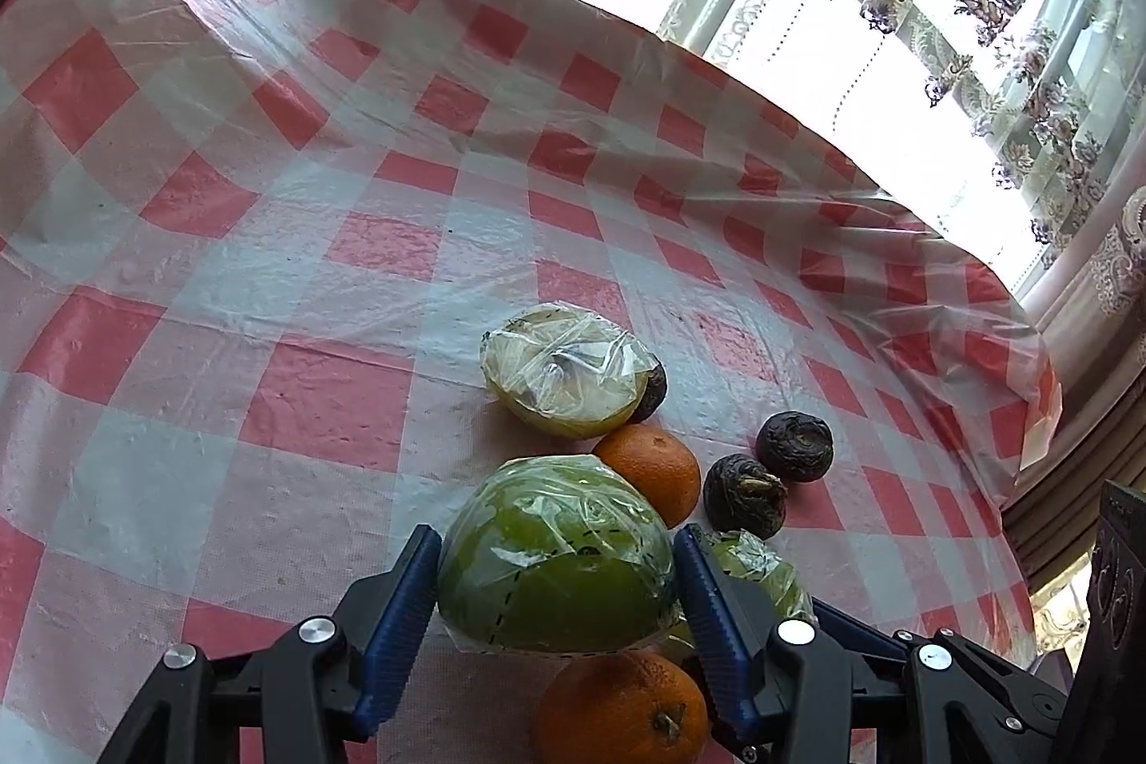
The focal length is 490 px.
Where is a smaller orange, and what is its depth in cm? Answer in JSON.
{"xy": [652, 458], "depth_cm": 16.1}
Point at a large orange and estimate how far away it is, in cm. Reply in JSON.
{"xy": [621, 725], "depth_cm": 9.5}
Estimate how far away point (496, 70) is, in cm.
38.5
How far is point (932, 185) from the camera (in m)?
0.605
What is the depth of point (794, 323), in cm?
40.6
